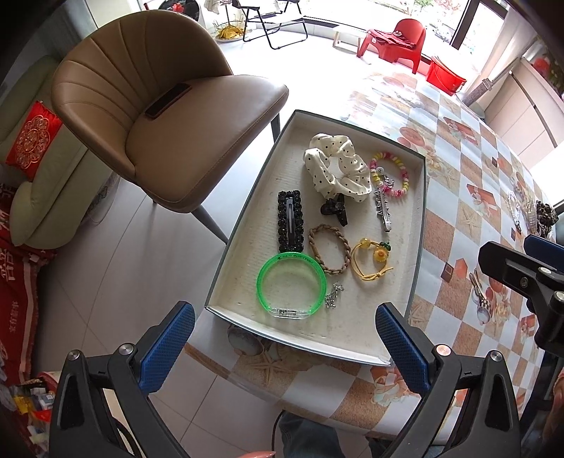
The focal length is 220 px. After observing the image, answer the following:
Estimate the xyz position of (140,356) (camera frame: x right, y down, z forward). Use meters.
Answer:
(-0.054, 0.043, 0.059)

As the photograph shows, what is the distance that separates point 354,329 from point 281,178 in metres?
0.20

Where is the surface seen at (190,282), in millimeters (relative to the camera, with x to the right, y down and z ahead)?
(-383, 166, 809)

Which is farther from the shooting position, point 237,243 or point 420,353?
point 237,243

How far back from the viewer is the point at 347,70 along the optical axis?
115.2 centimetres

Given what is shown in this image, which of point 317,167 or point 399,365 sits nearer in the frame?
point 399,365

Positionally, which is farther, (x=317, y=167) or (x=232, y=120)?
(x=232, y=120)

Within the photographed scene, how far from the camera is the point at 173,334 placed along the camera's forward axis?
0.269ft

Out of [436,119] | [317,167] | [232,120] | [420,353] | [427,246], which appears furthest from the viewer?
[232,120]

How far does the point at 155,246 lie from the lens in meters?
0.84

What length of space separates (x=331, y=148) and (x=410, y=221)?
14.2 cm

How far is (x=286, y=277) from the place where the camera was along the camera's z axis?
0.24 m

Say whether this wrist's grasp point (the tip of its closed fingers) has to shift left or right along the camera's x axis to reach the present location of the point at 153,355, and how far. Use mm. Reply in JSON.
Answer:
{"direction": "left", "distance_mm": 50}

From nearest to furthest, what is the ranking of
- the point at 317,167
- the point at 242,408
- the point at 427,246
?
the point at 317,167, the point at 427,246, the point at 242,408

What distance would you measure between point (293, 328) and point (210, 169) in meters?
0.36

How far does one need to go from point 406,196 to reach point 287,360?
259 millimetres

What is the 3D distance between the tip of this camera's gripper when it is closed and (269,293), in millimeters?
106

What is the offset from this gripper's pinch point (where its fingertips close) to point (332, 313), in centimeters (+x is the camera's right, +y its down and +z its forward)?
(5.3, 4.5, 9.6)

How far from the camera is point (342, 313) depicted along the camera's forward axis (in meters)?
0.23

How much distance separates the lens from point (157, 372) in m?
0.06

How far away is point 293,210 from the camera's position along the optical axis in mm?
252

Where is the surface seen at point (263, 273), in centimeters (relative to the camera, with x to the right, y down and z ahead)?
(-2.3, 3.5, 23.2)

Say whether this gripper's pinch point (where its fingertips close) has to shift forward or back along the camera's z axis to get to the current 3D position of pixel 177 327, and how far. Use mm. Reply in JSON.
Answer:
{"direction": "back", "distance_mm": 45}

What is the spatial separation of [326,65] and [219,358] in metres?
1.74

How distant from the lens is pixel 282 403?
0.647ft

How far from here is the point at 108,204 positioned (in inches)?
34.91

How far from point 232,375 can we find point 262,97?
60.5 centimetres
